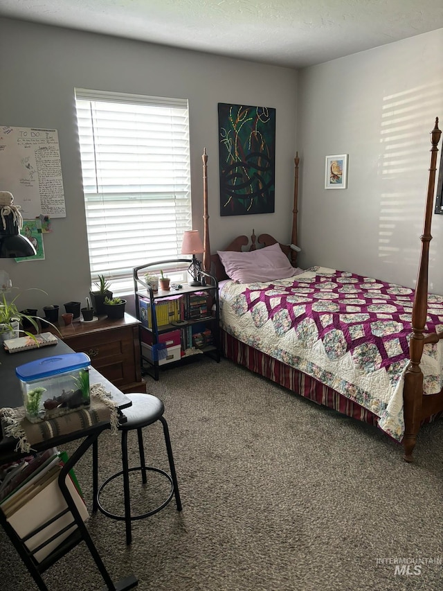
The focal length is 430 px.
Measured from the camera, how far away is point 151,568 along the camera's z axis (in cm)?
178

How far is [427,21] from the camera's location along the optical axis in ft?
9.92

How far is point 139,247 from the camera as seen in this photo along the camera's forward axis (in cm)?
372

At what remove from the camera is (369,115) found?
3.78m

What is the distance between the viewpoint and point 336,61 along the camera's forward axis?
3963 mm

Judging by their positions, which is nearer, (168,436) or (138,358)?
(168,436)

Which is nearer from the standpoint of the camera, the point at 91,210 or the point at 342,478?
the point at 342,478

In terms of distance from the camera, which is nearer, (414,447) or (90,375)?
(90,375)

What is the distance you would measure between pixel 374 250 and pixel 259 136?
1.55m

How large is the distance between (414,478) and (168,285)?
7.38 ft

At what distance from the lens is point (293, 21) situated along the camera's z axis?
2977 millimetres

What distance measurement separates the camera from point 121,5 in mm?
2682

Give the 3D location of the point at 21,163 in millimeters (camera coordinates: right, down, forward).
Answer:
(-1395, -924, 3021)

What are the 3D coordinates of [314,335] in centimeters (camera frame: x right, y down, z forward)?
(64, 27, 295)

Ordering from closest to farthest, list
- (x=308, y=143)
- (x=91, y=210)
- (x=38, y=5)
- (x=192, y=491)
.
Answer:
(x=192, y=491) → (x=38, y=5) → (x=91, y=210) → (x=308, y=143)

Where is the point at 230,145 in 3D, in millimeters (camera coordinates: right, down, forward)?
(87, -1396, 4039)

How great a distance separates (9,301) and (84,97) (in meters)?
1.61

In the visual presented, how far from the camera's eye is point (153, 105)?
140 inches

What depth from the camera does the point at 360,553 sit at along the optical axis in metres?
1.84

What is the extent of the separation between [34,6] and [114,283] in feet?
6.46

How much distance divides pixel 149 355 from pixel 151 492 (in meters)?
1.48

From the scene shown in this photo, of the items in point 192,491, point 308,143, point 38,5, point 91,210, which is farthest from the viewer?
point 308,143

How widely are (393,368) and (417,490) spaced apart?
63 cm
